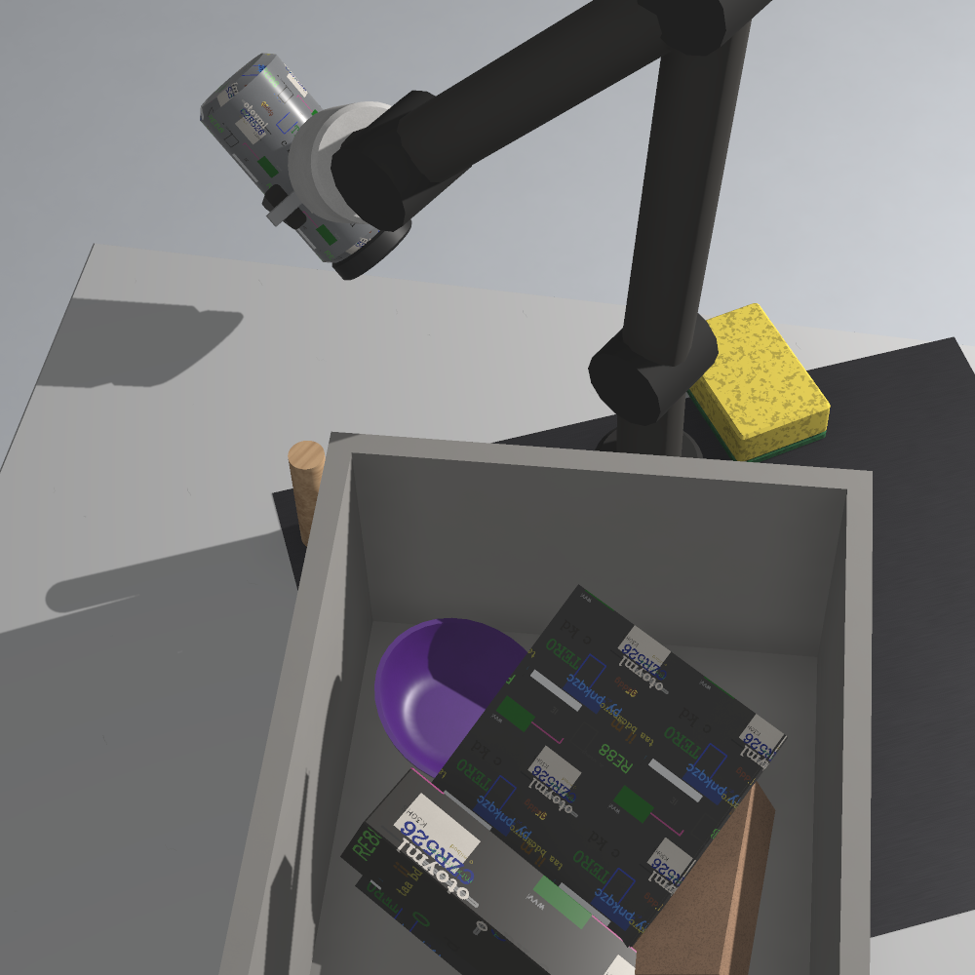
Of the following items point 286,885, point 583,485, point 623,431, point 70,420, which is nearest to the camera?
point 286,885

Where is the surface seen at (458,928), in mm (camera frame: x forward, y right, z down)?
(1019, -14, 214)

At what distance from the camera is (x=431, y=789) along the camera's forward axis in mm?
1038

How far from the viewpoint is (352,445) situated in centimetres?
116.9

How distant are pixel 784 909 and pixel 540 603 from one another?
23.1cm

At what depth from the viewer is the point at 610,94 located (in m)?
2.577

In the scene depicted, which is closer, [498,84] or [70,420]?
[498,84]

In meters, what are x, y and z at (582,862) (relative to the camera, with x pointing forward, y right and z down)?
(1.039, 0.047, 0.185)

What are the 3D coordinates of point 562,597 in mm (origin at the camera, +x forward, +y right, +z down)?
(1254, 44, 65)

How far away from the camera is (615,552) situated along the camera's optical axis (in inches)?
47.70

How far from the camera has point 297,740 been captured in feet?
3.490

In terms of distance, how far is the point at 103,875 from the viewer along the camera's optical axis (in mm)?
1201

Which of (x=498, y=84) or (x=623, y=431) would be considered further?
(x=623, y=431)

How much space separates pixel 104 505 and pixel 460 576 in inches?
10.31

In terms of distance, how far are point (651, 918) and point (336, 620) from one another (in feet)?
0.824

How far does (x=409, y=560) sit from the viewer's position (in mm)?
1242

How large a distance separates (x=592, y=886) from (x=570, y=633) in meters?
0.127

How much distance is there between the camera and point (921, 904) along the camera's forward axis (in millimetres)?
1175

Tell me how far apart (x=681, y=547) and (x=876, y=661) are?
0.529 feet

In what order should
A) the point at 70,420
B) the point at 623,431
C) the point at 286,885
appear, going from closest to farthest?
1. the point at 286,885
2. the point at 623,431
3. the point at 70,420

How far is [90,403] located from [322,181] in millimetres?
299

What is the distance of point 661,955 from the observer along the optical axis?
101.7 cm
